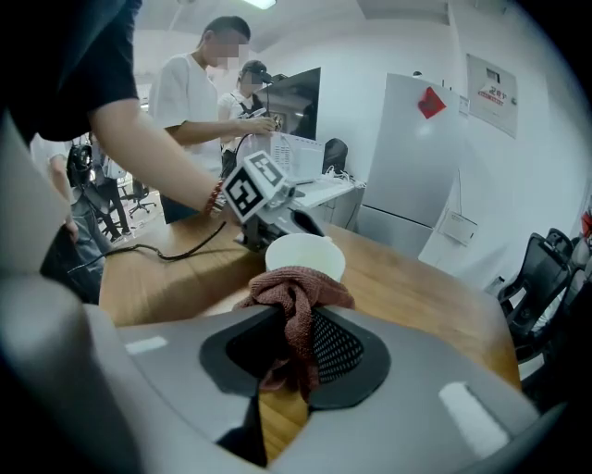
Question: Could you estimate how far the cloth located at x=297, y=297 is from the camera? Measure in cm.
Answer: About 10.1cm from the camera.

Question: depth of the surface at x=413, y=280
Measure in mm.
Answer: It's 255mm away.

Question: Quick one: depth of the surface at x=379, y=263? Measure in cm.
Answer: Approximately 30.2cm.

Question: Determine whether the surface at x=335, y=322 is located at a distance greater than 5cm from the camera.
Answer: yes

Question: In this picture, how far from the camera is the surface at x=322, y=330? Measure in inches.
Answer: Estimated at 3.5in.

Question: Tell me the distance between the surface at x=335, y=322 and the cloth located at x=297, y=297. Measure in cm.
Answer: The distance is about 3.4cm.

